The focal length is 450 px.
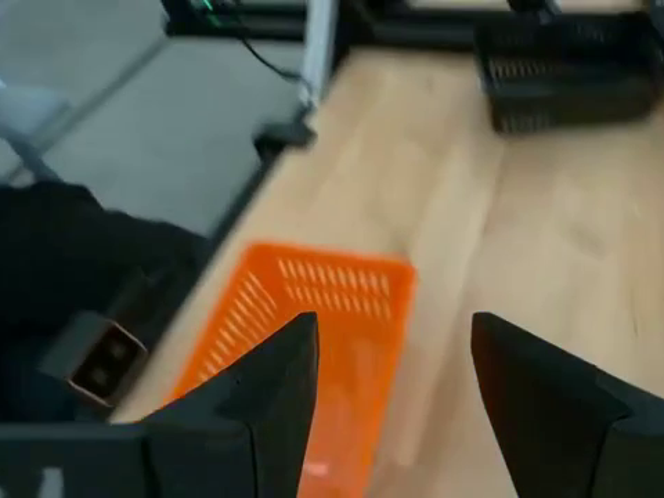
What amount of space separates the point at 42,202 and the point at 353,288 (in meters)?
0.546

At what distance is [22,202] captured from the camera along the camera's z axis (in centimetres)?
64.7

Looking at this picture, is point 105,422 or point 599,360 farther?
point 105,422

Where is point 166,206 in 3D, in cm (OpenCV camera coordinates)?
(-60.8, -15.6, 170.5)

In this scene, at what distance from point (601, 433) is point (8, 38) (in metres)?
3.843

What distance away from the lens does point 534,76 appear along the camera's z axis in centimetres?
42.8

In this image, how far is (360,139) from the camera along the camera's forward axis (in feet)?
1.412

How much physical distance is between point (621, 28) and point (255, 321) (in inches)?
16.83

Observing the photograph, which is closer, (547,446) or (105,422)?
(547,446)

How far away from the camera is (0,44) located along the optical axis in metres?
2.927

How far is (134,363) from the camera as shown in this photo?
1.021ft

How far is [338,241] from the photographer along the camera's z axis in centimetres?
35.9

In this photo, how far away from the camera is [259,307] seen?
306mm

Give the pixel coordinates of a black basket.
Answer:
(570,69)

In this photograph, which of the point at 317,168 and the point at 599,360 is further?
the point at 317,168

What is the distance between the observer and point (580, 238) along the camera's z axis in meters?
0.315

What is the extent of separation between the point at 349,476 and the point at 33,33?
142.41 inches

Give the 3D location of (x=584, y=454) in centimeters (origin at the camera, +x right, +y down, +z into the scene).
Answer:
(3.6, 2.9, 6.1)

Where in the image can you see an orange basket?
[327,345]
